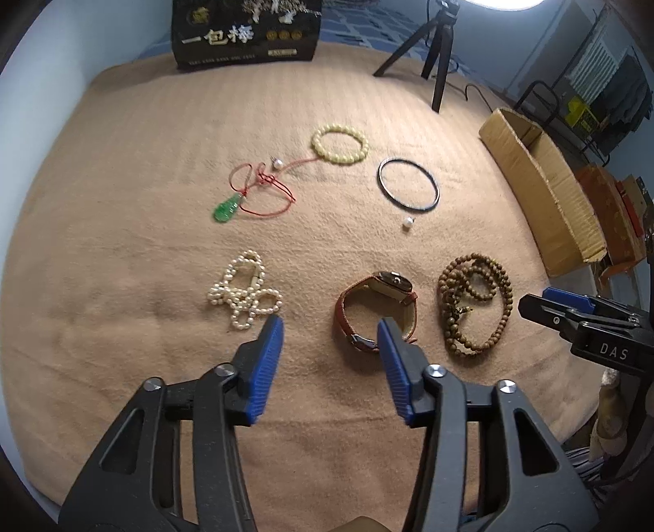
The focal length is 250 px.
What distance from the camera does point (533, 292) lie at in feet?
0.721

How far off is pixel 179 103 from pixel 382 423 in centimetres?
40.9

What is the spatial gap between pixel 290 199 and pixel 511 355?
0.257 metres

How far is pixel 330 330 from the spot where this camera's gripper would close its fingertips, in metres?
0.044

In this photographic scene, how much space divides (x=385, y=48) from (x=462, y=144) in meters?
0.391

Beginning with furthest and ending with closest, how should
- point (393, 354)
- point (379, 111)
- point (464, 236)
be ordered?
point (379, 111) > point (464, 236) > point (393, 354)

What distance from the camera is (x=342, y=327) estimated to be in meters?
0.171

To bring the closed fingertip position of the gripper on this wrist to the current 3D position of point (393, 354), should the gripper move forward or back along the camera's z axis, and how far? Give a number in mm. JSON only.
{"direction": "back", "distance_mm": 44}

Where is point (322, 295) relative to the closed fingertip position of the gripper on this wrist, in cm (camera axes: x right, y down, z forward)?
(-0.4, -0.8, 4.9)

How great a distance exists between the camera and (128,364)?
13.2cm

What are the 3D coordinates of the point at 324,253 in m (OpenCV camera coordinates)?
(-0.003, -0.004, 0.193)

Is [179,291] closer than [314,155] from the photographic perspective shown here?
Yes

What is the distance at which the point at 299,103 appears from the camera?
26.6cm

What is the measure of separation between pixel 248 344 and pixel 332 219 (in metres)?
0.136

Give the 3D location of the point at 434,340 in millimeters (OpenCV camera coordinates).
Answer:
(85, 65, 180)

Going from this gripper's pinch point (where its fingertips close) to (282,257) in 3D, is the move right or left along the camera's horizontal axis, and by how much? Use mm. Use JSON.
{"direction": "left", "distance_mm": 34}

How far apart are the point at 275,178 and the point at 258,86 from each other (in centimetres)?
17.7

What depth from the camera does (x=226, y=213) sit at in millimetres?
191

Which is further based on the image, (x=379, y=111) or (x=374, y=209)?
(x=379, y=111)

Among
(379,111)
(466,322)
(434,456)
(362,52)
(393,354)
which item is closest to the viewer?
(434,456)

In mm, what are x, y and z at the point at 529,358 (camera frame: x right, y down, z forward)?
(213, 106, 187)

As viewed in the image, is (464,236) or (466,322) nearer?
(466,322)

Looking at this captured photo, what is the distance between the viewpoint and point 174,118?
0.229 m

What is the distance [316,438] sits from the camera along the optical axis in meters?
0.140

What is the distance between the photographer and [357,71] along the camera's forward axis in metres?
0.333

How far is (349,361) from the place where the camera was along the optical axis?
165 mm

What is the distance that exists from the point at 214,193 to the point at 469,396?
22.2 cm
